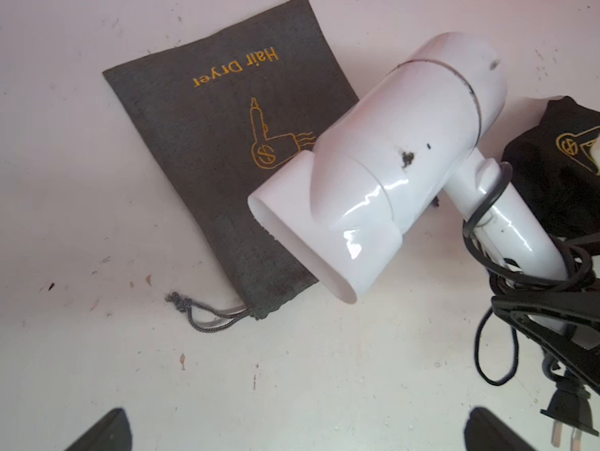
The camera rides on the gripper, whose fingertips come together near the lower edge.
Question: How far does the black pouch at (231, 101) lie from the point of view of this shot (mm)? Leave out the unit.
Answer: 309

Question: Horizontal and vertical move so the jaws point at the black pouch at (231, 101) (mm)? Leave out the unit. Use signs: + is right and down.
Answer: -58, -48

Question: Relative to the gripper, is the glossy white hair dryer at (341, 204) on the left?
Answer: No

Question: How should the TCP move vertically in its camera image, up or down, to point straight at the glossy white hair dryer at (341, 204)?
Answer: up

